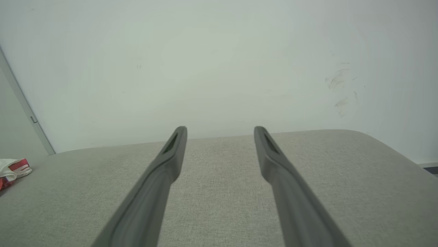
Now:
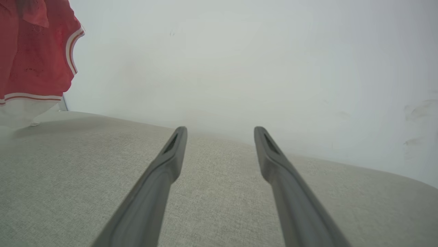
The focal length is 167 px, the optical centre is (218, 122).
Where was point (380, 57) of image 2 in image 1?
[296, 49]
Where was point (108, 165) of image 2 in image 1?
[115, 176]
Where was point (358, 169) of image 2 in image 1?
[298, 132]
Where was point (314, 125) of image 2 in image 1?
[267, 110]
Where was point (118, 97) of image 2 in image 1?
[103, 129]
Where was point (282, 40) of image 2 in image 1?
[224, 53]
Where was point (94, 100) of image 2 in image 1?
[80, 137]
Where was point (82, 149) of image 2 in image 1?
[90, 172]
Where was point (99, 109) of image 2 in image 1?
[87, 144]
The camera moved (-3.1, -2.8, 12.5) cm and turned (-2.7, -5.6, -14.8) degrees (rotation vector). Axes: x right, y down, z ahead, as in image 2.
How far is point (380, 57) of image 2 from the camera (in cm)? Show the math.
In image 1: (296, 49)
Lens distortion: too large to triangulate
Depth ≈ 40.8 cm
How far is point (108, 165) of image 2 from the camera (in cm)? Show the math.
In image 1: (115, 176)
Lens distortion: small
Corrected for the turn = (115, 176) rotated by (2.7, 5.6, 14.8) degrees = (129, 141)
Parallax in y = 141 - 165 = -24 px
Pixels from centre = 141 - 122 = 19 px
Depth = (focal length * move down - pixels from centre * move ahead) / parallax = (167 * (-2.8) - 19 * 12.5) / (-24) = (-467.6 - 237.5) / (-24) = -705.1 / (-24) = 29.4 cm
